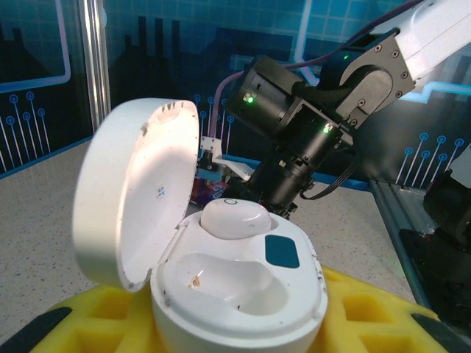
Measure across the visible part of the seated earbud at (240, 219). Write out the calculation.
True span ≈ 2.2 cm
Edge pixels: (201, 216), (272, 223)
Span in pixels = √((272 - 201)² + (223 - 216)²) = 71 px
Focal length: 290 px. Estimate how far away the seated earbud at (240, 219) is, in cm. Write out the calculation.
Distance = focal length × true span / span in pixels = 290 × 2.2 / 71 = 9.0 cm
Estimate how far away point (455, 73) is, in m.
0.573
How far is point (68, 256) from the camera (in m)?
0.375
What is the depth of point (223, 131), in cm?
74.4
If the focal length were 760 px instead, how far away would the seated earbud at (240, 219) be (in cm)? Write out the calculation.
Distance = focal length × true span / span in pixels = 760 × 2.2 / 71 = 23.5 cm
